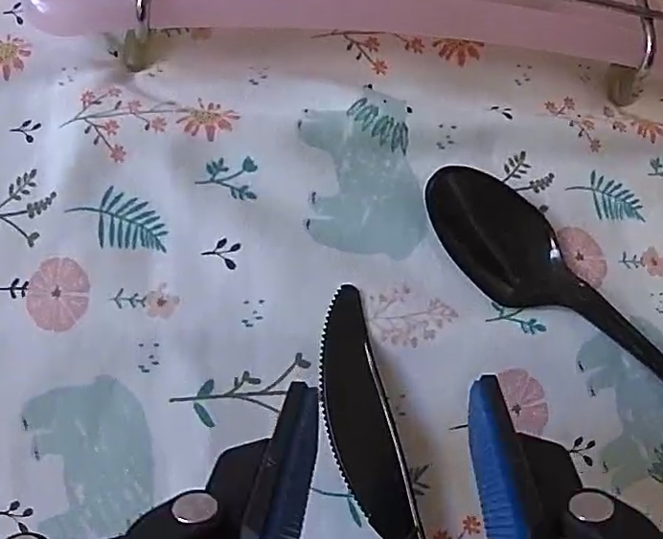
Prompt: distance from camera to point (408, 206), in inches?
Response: about 7.1 in

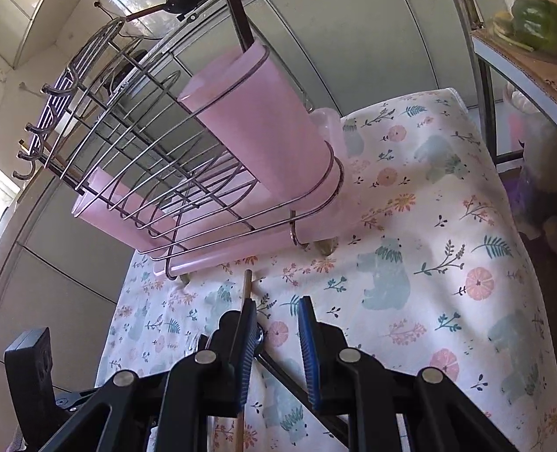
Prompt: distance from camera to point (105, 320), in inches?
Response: about 29.0 in

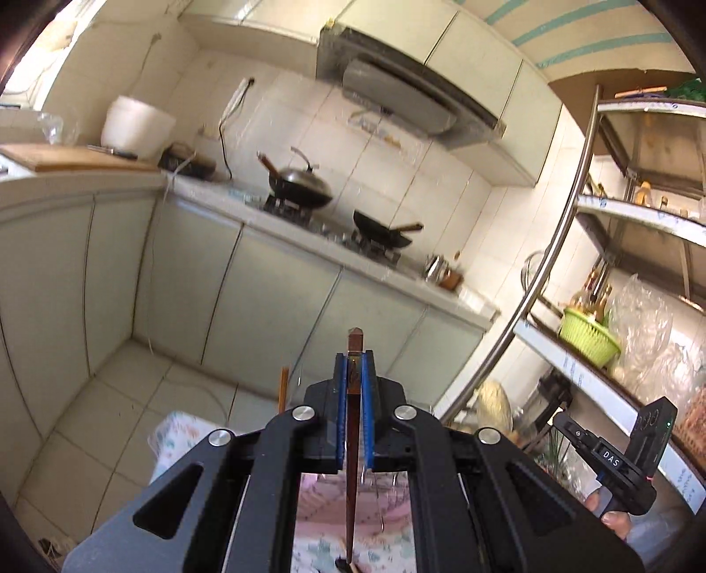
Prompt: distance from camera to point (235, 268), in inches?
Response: about 36.2 in

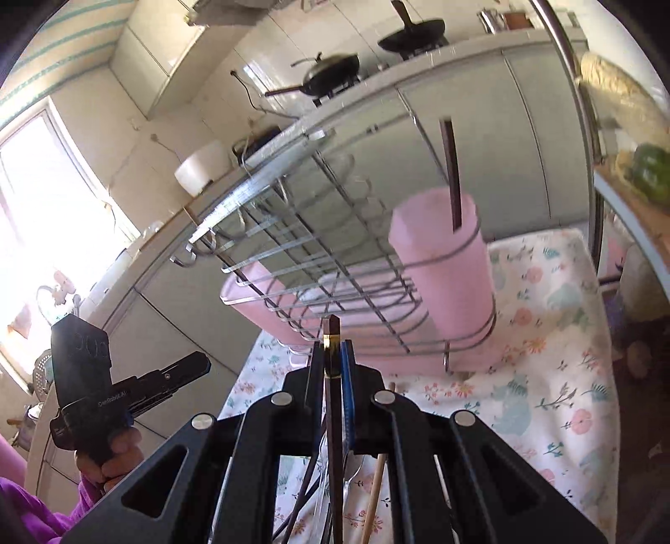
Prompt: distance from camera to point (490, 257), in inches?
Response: about 11.5 in

